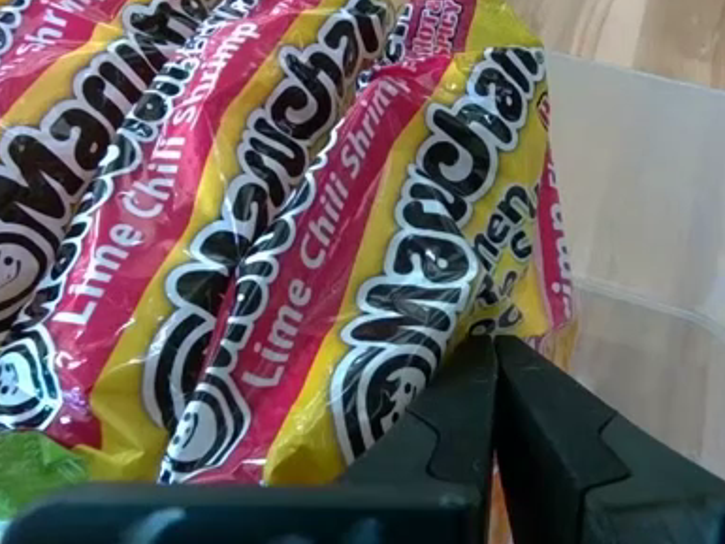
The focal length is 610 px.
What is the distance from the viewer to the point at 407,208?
9.2cm

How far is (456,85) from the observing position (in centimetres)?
10.1

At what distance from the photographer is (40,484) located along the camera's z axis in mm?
86

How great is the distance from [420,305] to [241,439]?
0.029 metres

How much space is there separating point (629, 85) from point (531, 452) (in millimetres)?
227

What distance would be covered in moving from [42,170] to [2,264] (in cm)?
1.6

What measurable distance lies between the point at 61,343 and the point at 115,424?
1.3cm

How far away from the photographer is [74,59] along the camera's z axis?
10.8 cm

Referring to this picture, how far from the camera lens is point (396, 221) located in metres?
0.091

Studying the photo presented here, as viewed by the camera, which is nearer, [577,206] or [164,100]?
[164,100]

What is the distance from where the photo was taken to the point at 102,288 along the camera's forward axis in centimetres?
9.0

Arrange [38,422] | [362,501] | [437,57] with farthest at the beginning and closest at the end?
[437,57] → [38,422] → [362,501]

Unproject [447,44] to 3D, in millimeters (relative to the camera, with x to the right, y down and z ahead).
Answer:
(16, -42, 110)

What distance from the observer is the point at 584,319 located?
19.5cm

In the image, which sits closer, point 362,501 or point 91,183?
point 362,501

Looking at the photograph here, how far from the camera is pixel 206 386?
82 mm

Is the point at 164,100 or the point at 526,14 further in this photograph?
the point at 526,14

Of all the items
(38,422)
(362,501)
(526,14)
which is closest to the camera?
(362,501)

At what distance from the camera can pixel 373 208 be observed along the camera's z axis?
9.1cm

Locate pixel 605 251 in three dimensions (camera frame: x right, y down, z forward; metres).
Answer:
(0.087, -0.007, 0.209)

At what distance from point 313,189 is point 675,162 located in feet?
0.632

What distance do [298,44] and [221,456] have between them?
0.215 ft

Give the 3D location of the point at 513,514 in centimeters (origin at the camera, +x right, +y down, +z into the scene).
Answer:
(2.1, 3.4, 8.5)
